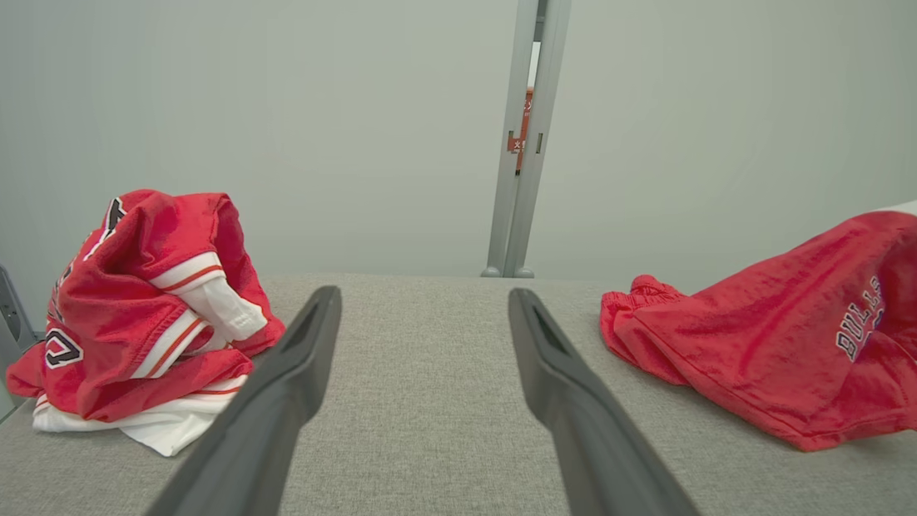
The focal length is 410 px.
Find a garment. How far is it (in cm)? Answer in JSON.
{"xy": [162, 322], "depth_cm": 25.1}
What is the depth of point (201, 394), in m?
0.276
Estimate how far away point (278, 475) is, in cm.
7.1
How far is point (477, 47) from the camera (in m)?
0.646
